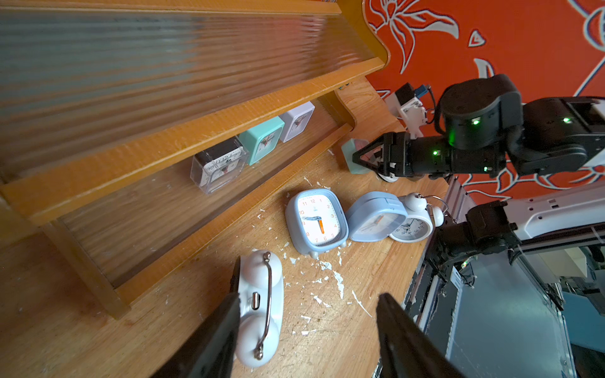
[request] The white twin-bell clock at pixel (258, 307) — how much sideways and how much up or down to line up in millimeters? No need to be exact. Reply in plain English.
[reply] 41 mm to the left and 87 mm down, roughly.
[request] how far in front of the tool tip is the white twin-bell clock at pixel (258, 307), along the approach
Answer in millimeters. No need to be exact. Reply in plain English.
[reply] Roughly 57 mm ahead of the tips.
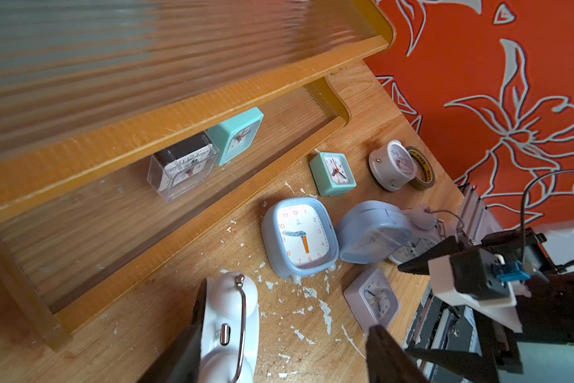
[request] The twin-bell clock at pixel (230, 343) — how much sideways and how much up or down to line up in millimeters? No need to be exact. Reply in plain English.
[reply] 35 mm to the left and 87 mm down, roughly.
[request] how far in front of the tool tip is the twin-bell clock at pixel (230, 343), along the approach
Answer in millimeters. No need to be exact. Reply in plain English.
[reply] Roughly 57 mm ahead of the tips.
